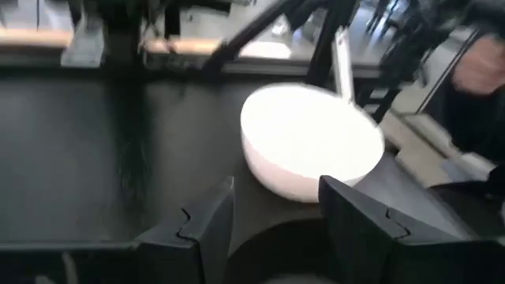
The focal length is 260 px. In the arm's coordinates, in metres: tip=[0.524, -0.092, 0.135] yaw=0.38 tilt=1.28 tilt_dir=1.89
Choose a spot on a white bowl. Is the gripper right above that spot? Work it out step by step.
White bowl: pixel (311, 146)
Where the gripper would land: below the picture
Error right in the picture ≈ 0.089 m
Error up in the picture ≈ 0.201 m
Picture right, in the arm's axes = (cos(yaw), sin(yaw)) = (cos(0.38), sin(0.38)) = (0.929, 0.371)
Picture up, in the arm's axes = (-sin(yaw), cos(yaw)) = (-0.371, 0.929)
Move = error right · picture right + error up · picture up = 0.089 · (0.929, 0.371) + 0.201 · (-0.371, 0.929) = (0.008, 0.220) m
New position = tip + move = (0.524, -0.092) + (0.008, 0.220) = (0.532, 0.128) m
Distance to move = √(0.008² + 0.220²) = 0.220 m
Lined up (within 0.02 m)? 0.220 ≥ 0.02, so no
